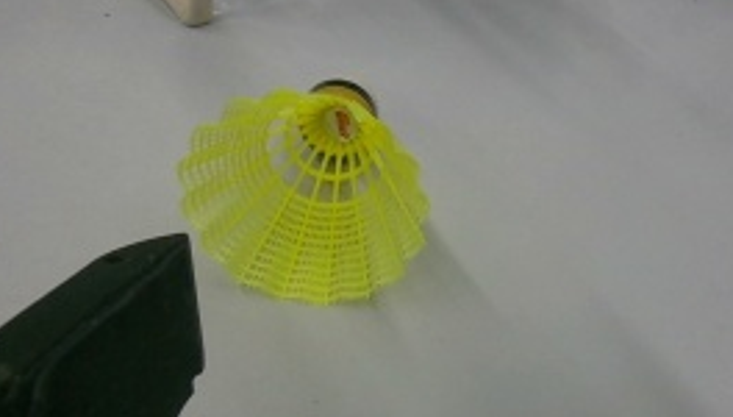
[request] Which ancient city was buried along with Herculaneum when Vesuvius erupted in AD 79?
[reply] Pompeii was buried in that eruption.
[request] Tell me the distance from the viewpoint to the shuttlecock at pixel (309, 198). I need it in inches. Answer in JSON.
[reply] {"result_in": 7.8}
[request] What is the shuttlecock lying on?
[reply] A pale, whitish surface.
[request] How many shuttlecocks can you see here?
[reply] There is one shuttlecock.
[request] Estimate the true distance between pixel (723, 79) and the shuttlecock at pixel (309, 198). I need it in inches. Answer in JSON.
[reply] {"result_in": 8.2}
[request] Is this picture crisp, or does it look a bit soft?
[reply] It looks a bit soft and low in detail.
